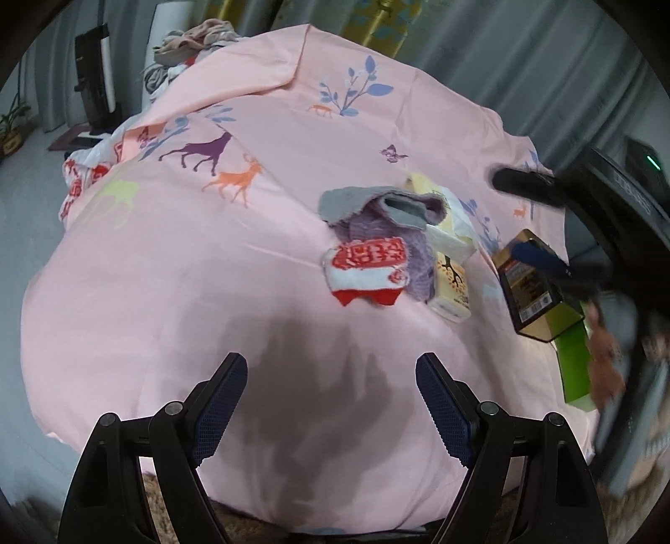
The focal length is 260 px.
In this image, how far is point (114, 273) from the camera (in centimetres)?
15.2

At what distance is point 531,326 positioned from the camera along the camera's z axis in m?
0.287

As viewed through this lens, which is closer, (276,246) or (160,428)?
(160,428)

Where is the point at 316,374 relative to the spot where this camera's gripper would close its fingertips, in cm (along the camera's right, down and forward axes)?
(-1.1, 2.9, 4.8)

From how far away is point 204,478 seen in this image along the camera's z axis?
11.1cm

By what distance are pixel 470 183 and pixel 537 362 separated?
1.537 ft

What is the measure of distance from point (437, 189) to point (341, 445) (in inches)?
12.83

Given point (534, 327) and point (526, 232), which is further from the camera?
point (526, 232)

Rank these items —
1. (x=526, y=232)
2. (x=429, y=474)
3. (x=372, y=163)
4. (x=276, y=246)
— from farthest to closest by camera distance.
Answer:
(x=372, y=163) → (x=526, y=232) → (x=276, y=246) → (x=429, y=474)

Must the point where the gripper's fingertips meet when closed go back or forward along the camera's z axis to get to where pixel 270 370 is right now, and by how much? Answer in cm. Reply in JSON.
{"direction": "forward", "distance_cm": 3.7}

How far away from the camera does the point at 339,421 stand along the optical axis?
0.539ft

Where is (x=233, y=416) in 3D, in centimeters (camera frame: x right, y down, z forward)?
(-6.3, 8.4, 14.1)

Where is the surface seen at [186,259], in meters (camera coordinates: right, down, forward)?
(-0.119, -0.022, 0.185)

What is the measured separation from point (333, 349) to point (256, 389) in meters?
0.067

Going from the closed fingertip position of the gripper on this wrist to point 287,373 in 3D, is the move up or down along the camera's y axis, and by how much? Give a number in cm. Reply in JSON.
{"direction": "down", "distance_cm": 2.6}

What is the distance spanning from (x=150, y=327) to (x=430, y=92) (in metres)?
0.727

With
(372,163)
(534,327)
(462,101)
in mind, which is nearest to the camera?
(534,327)

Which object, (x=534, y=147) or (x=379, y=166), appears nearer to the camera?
(x=379, y=166)

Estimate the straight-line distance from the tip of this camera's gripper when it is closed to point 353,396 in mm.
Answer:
69

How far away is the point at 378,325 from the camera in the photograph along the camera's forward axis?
223 millimetres

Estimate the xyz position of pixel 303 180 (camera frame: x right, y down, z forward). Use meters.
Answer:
(-0.036, -0.130, 0.300)

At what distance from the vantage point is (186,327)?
0.158 m

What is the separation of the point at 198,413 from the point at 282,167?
0.301 m

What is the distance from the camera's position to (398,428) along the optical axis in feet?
0.573

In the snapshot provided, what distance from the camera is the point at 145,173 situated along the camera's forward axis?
210mm

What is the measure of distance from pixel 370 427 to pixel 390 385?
0.131 ft

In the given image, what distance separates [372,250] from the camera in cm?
20.1
